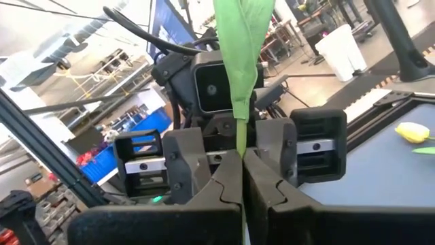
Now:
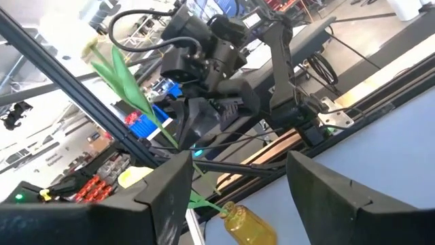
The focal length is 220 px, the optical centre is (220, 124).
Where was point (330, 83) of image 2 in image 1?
hidden
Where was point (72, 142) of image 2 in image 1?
[4, 184]
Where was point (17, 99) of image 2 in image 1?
out of view
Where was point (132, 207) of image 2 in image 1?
on the gripper
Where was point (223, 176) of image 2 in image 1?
hidden
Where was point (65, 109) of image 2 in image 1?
[2, 145]
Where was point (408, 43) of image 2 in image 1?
[346, 100]
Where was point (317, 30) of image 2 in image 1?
[273, 84]
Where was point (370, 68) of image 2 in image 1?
hidden
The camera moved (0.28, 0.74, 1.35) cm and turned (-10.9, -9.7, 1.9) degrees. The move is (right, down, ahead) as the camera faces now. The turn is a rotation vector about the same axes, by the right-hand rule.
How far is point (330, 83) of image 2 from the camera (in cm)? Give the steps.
In image 1: hidden, so can't triangulate
Depth by eye ≈ 132.5 cm
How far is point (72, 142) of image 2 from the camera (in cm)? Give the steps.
In image 1: (4, 184)
Lens distortion: small
Corrected for the turn = (4, 184) rotated by (10.9, 9.7, -1.9) degrees = (73, 141)
Parallax in x = 73 − 72 = 1 px, too small to triangulate
Depth by eye ≈ 401.4 cm
